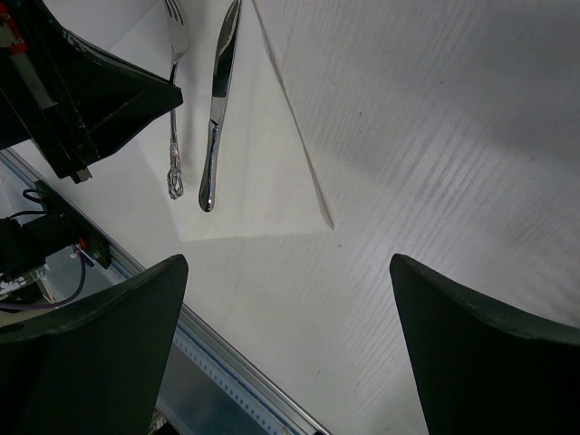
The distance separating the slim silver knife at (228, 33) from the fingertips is 17.3 centimetres.
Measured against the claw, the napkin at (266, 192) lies left.
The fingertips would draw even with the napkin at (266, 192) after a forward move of 11.8 centimetres.
